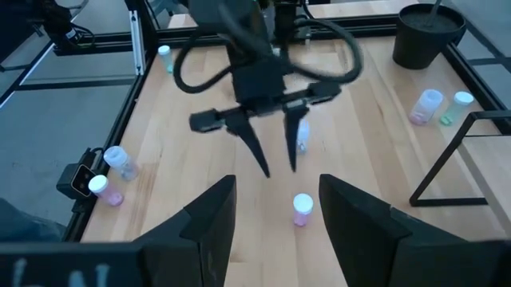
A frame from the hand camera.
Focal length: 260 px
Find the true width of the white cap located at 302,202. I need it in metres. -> approx. 0.026 m
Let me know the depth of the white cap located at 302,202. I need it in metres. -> approx. 0.343 m
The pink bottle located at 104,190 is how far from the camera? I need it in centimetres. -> approx. 39.0 cm
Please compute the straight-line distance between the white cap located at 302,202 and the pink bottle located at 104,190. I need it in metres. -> approx. 0.298 m
